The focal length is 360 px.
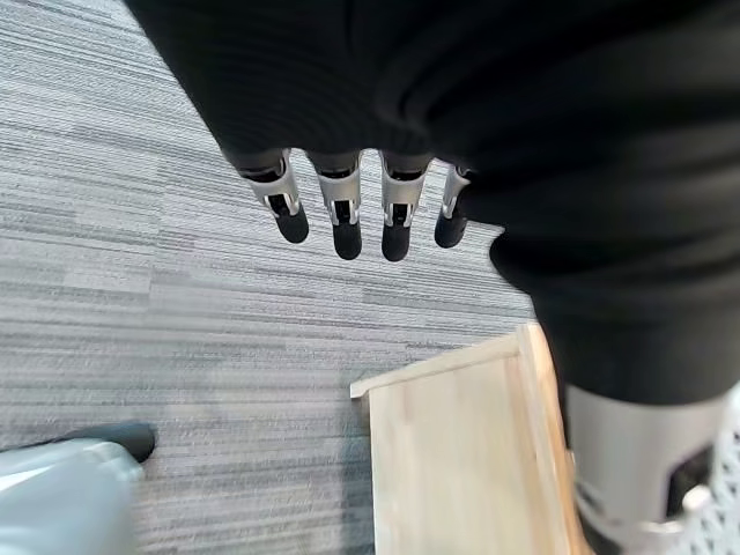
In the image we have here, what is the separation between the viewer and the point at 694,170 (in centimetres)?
4.4

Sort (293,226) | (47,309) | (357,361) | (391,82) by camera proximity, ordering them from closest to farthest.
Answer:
1. (391,82)
2. (293,226)
3. (47,309)
4. (357,361)

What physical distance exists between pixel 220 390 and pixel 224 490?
142mm

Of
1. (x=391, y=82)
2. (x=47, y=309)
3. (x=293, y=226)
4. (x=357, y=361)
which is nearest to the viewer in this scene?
(x=391, y=82)

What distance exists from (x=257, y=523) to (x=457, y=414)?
14.55 inches

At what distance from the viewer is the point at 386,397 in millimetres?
494

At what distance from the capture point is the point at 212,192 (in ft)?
2.072

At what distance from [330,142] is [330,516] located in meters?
0.619

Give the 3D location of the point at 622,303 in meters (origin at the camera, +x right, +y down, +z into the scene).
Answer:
(0.037, 0.001, 0.055)

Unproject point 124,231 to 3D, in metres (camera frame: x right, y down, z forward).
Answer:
(-0.391, -0.105, 0.557)

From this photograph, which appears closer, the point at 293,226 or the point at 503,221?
the point at 503,221

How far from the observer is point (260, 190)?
0.457 ft

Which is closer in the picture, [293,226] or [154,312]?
[293,226]

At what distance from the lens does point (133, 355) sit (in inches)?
20.40

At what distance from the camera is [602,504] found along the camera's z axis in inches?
3.13

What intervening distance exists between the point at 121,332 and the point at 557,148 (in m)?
0.616

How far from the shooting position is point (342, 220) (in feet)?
0.582

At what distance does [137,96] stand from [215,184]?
0.199 metres

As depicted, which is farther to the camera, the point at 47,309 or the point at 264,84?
the point at 47,309

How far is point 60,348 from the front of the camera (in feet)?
1.589

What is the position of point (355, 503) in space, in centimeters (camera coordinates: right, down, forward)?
(-3.5, 33.4, 58.9)

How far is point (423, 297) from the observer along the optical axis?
0.766m

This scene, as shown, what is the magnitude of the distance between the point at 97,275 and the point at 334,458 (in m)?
0.456
